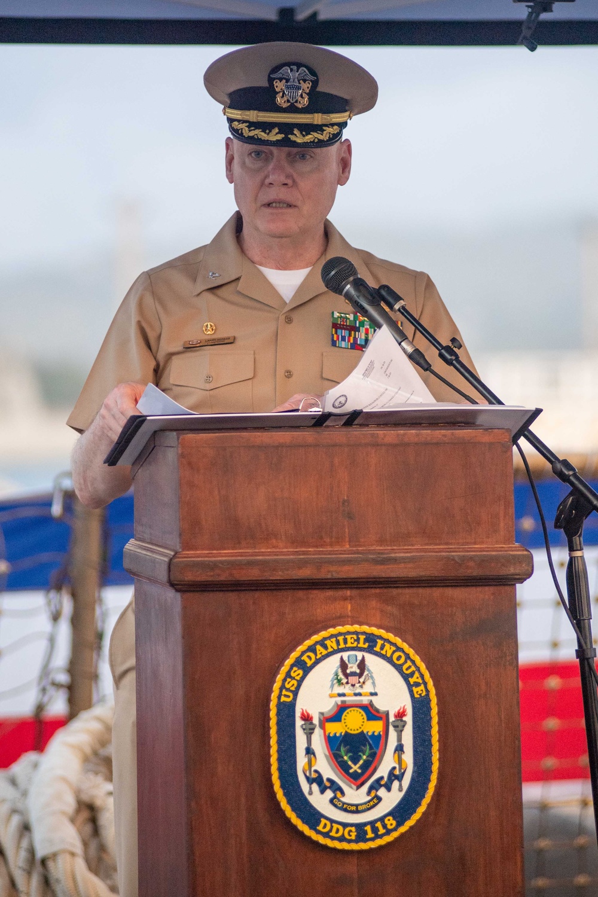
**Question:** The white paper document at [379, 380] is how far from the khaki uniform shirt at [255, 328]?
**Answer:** 0.71 m

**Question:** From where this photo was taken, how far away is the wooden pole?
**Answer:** 3.27 m

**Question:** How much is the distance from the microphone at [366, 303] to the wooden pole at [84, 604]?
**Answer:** 1.50 m

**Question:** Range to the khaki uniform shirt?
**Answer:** 2.45 m

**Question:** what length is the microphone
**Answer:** 0.19 m

